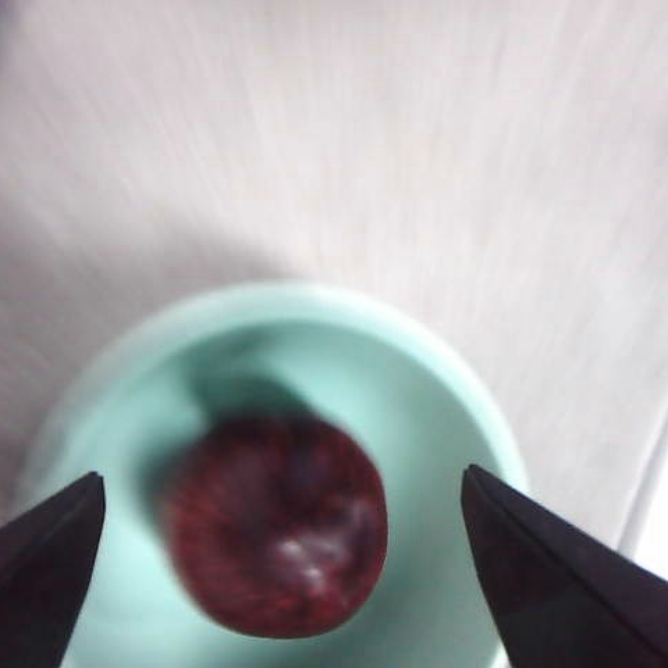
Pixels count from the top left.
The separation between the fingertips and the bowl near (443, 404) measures 0.060 m.
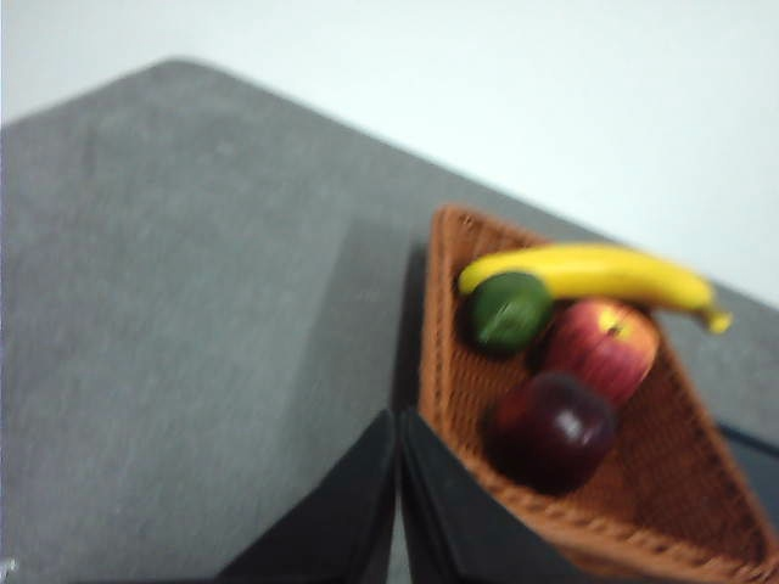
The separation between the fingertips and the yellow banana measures 0.344 m.
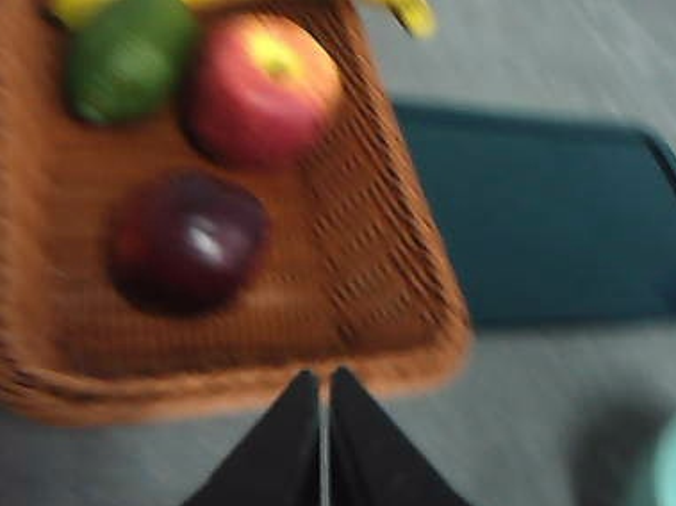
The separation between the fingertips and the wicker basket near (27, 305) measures 0.208 m.
